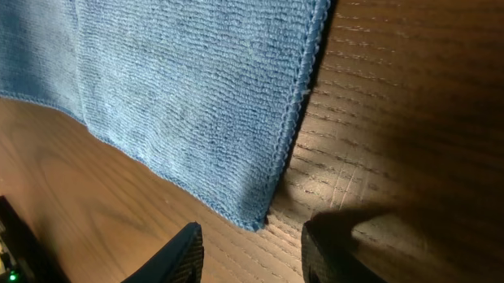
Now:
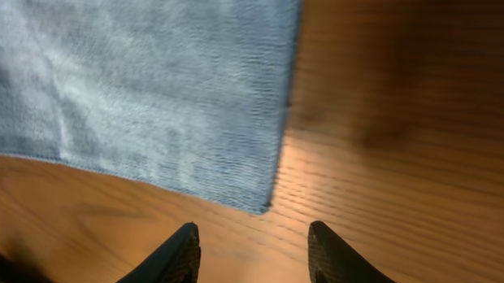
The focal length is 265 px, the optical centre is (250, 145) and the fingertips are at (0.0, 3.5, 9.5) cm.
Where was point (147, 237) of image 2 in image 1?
[145, 252]
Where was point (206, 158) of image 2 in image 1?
[199, 145]
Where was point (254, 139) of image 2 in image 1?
[258, 128]
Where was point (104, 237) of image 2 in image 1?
[109, 241]
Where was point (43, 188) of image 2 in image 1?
[68, 176]
